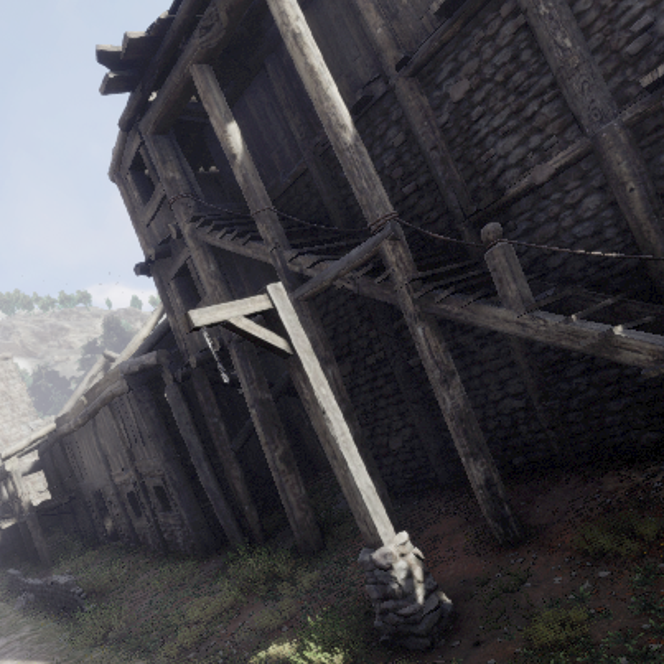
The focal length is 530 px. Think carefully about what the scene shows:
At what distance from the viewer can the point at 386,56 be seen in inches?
400

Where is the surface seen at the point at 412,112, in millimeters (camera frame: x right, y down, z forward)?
(1408, -3812, 10008)

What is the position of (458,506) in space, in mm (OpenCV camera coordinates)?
(2418, 3375, 9849)

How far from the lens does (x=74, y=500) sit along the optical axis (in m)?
22.5

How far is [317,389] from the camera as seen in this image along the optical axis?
6.56 meters

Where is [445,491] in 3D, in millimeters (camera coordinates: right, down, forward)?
(2365, 3378, 10785)

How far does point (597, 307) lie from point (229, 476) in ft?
30.3

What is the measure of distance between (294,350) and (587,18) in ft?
20.3

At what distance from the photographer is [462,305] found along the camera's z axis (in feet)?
24.6

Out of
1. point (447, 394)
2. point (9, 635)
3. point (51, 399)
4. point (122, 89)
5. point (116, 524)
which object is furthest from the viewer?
point (51, 399)

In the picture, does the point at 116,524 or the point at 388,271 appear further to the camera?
the point at 116,524

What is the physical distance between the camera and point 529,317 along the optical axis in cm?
698

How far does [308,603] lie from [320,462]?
8930 millimetres

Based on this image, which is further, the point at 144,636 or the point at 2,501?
the point at 2,501

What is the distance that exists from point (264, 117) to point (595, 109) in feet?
23.7

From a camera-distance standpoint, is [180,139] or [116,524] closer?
[180,139]

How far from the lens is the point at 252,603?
936 cm

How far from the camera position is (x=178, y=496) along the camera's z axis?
1416cm

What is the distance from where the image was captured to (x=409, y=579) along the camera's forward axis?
244 inches

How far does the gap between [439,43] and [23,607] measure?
18568 millimetres

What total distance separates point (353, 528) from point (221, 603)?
3177mm

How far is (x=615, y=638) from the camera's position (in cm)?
497

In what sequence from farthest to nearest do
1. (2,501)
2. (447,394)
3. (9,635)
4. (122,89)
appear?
(2,501) > (9,635) > (122,89) > (447,394)
